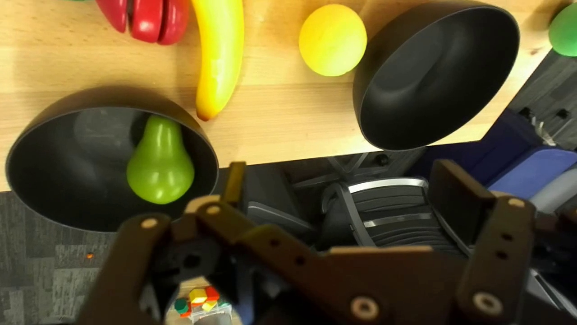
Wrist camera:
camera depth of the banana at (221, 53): 26 centimetres
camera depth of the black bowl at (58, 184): 31 centimetres
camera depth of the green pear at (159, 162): 31 centimetres
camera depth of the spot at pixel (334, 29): 28 centimetres
